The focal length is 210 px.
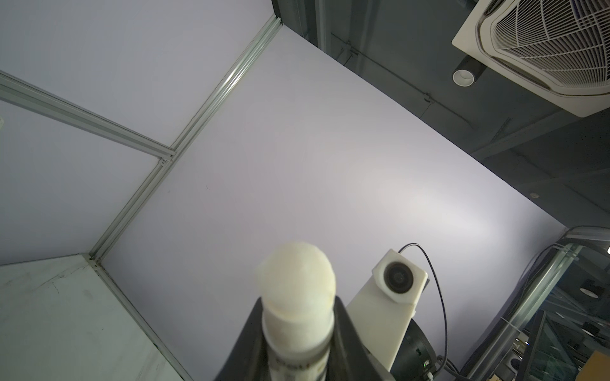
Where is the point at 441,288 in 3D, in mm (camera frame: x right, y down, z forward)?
(381, 254, 574)

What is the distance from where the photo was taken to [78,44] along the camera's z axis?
387 mm

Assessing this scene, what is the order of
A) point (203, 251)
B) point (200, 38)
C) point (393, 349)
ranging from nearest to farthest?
point (393, 349) < point (200, 38) < point (203, 251)

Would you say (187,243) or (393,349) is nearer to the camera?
(393,349)

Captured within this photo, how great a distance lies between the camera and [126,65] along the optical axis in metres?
0.47

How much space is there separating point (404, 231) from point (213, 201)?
0.59 m

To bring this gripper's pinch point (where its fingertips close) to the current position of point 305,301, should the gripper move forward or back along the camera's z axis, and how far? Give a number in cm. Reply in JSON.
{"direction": "back", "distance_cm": 3.2}

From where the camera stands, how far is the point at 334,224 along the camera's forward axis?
63.1 centimetres

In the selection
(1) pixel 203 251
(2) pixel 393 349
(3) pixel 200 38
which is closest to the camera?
(2) pixel 393 349

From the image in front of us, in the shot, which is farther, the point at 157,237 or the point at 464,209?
the point at 157,237

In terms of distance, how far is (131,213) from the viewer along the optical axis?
2.335 ft

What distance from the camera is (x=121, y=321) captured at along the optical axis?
57.7 centimetres

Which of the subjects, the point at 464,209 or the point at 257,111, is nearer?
the point at 464,209

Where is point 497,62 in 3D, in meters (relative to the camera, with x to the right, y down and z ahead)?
(1.381, -0.821, 1.493)

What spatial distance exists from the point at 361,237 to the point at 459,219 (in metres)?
0.27

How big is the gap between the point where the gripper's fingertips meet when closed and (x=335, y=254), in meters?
0.55

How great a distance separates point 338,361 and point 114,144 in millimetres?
711

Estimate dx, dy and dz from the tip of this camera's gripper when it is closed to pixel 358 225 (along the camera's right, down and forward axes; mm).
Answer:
(168, 53, 526)

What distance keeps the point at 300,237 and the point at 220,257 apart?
26.0 centimetres

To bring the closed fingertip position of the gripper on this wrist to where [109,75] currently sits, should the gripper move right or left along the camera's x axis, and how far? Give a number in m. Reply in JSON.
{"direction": "left", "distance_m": 0.406}

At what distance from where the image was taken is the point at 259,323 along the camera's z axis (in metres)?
0.07

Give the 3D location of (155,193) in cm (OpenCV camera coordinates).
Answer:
(-48.7, 1.8, 72.2)

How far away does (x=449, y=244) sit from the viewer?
58.5cm

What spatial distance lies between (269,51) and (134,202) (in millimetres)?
653

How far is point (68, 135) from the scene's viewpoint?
1.513 feet

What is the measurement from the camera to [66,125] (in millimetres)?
449

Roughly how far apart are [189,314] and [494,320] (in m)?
0.85
